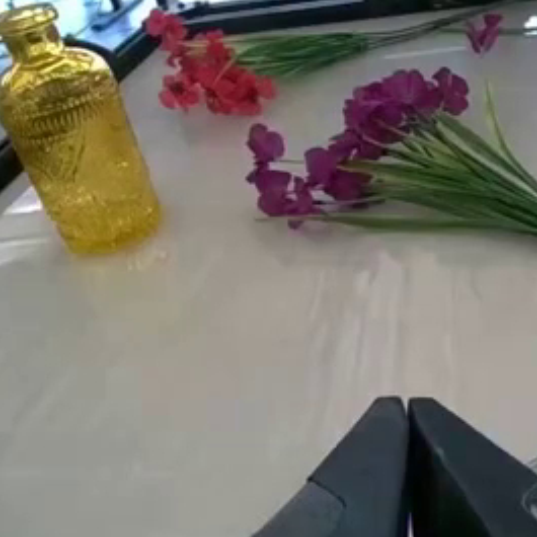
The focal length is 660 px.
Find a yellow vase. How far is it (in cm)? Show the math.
Location: (59, 108)
Edge pixels: (18, 153), (120, 102)
Apparent size = √((120 − 18)² + (153 − 102)²) = 114 px
Actual size ≈ 6.0 cm
Distance from the camera = focal length × actual size ÷ apparent size = 660 × 6.0 ÷ 114 = 34.7 cm
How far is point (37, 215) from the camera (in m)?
0.44
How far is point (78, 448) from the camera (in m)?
0.27
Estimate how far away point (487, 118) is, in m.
0.45
